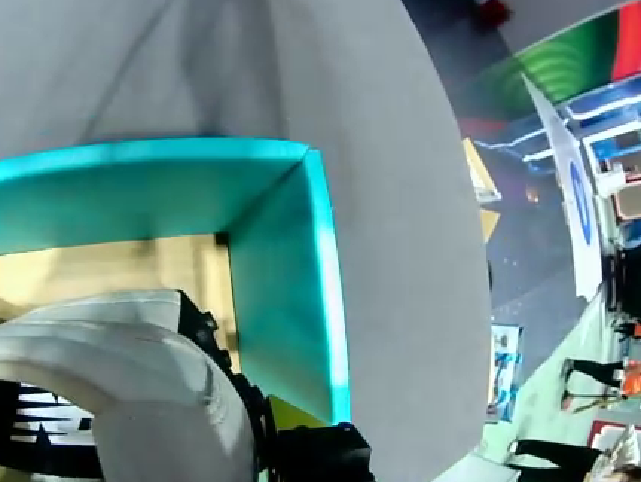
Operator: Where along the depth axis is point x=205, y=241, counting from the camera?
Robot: 23 cm.
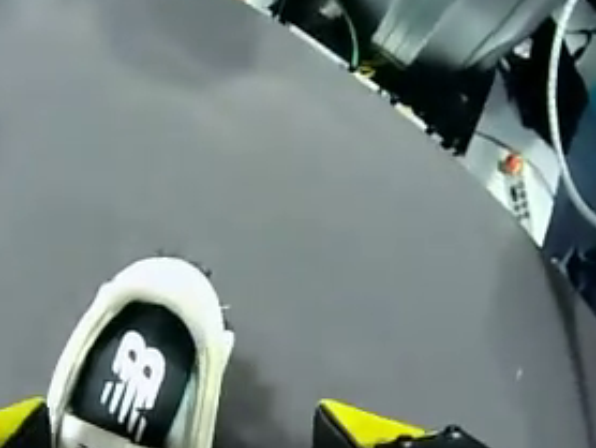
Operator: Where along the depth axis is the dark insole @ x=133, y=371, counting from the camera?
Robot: 22 cm.
